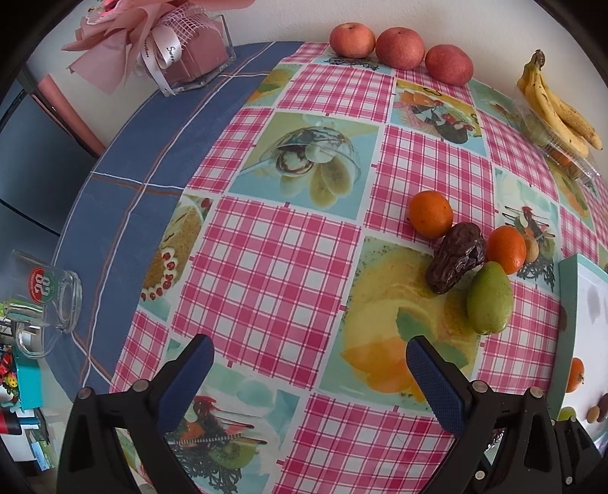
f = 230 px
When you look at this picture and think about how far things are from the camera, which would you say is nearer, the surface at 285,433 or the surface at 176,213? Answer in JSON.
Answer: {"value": "surface at 285,433"}
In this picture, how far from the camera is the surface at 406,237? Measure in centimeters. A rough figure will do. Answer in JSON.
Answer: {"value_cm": 17}
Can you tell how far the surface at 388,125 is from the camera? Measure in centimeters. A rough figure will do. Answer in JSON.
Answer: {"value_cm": 20}
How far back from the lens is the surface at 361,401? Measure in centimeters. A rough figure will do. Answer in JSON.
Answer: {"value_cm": 14}
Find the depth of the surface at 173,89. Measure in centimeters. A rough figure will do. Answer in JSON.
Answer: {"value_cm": 27}
